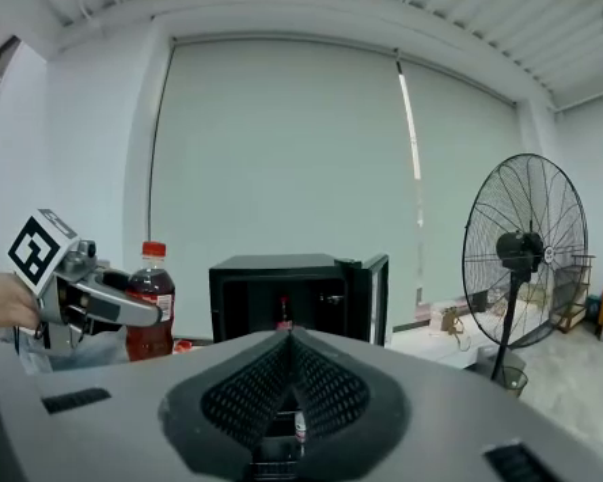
Q: From this vantage point, how far off is the point at <231, 395>? Roughly is fine. Don't use digits.
A: seven centimetres
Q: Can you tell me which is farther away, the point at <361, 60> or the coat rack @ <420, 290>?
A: not in this picture
Q: Estimate the camera's range to the bottle @ <148, 295>. Roughly is fine. Don't use digits.
A: nineteen centimetres
